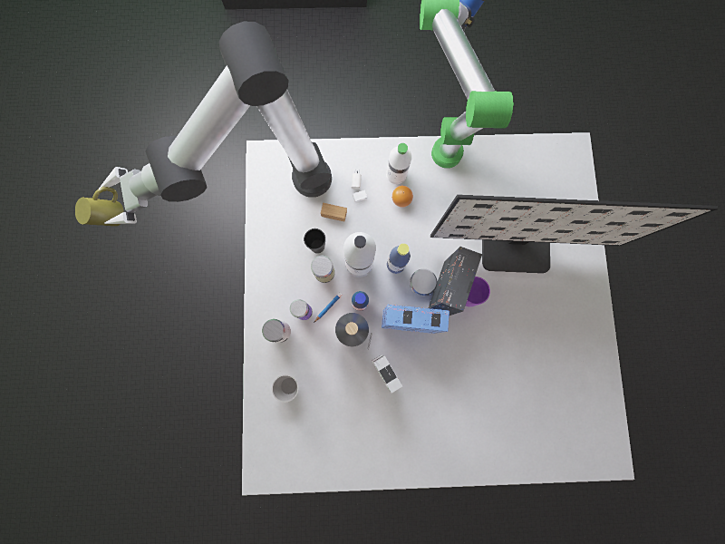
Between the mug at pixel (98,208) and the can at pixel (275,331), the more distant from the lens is the can.
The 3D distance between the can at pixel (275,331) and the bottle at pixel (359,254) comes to 0.34m.
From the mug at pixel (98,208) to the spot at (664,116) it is 2.52m.
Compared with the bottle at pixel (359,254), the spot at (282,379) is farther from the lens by 0.18m.
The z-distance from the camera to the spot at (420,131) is 2.14m.
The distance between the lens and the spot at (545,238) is 1.28m.
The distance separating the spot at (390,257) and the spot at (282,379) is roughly 0.49m.
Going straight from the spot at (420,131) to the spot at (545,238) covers 1.08m.
